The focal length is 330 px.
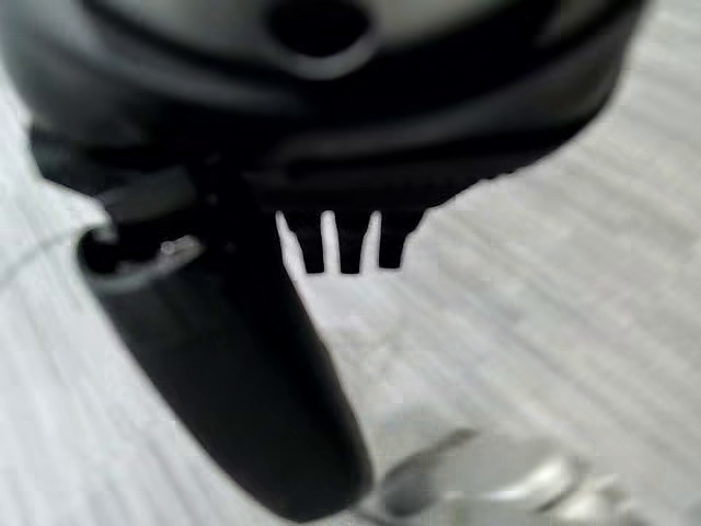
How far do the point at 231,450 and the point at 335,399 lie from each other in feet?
0.08

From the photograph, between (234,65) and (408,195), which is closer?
(234,65)

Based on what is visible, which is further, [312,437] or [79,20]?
[312,437]

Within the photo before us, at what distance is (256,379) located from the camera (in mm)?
63

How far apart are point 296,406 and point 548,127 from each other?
7.2 centimetres

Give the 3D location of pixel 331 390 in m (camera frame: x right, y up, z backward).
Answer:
(-0.004, -0.027, -0.076)

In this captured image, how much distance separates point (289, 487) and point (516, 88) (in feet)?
0.30

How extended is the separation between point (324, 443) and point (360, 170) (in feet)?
0.20

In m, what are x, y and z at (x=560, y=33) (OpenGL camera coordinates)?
(0.031, 0.035, -0.048)

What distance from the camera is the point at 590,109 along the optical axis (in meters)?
0.06

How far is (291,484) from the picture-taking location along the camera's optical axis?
78mm

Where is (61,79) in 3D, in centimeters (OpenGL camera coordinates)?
(-4.1, 2.8, -4.6)

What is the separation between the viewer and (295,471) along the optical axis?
3.00 inches

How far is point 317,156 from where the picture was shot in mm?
56

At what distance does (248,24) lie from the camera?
42 millimetres

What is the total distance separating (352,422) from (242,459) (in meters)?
0.03

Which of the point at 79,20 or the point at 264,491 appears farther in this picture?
the point at 264,491

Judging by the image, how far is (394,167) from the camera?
0.198 ft

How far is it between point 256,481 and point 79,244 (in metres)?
0.06

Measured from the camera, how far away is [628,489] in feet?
0.95

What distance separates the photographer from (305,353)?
0.224 feet
